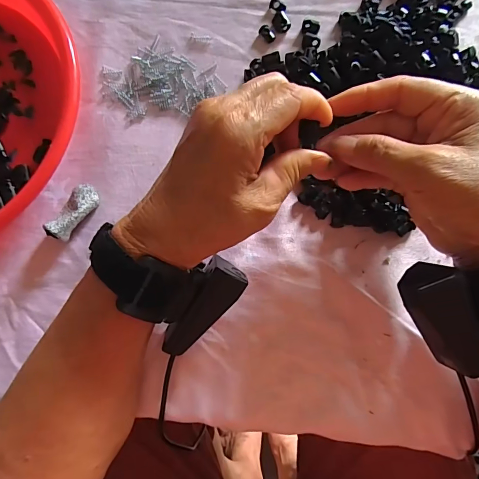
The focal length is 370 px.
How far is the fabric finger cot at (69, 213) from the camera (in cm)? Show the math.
Opposite edges: (93, 186), (51, 236)
Actual size ≈ 5.0 cm
Apparent size = √((93 - 51)² + (236 - 186)²) = 65 px
Distance = focal length × actual size / apparent size = 370 × 5.0 / 65 = 28.5 cm
